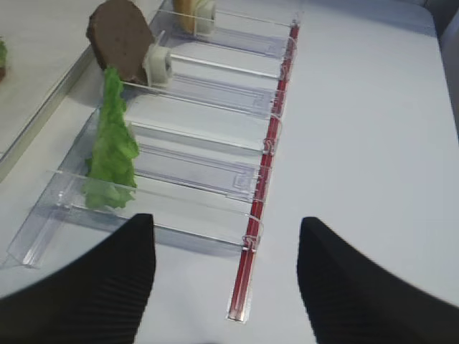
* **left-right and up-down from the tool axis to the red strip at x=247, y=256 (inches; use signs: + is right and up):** (0.6, -4.4)
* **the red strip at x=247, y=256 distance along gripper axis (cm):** 13.5
